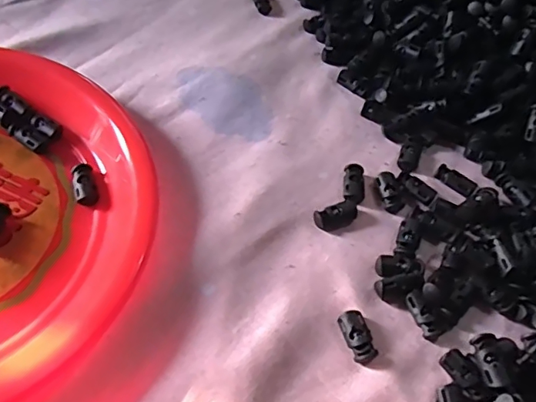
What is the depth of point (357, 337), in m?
0.279
